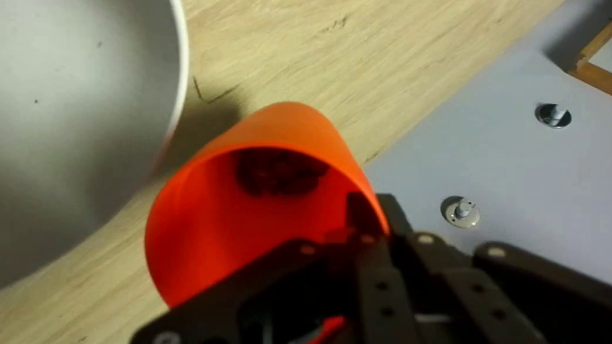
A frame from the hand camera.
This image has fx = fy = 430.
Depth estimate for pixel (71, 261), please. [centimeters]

The depth is 27.8 cm.

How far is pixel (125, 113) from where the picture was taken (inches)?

The depth is 6.8 in.

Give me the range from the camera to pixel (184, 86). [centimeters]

Its depth is about 15.6 cm.

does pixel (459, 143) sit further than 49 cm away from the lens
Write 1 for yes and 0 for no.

1

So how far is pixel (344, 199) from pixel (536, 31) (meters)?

roughly 1.037 m

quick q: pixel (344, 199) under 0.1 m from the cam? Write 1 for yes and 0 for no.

0

